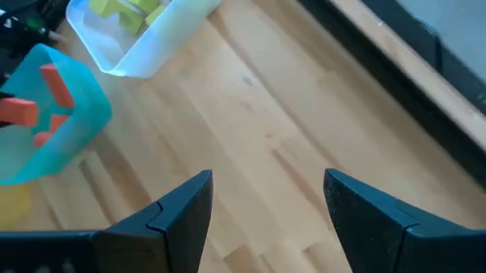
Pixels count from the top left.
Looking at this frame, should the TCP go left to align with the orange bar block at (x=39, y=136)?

Yes

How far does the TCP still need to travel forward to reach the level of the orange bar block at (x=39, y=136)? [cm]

Approx. 26.9 centimetres

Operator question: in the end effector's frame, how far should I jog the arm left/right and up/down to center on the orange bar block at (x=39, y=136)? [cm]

Left by 34.3 centimetres, down by 8.0 centimetres

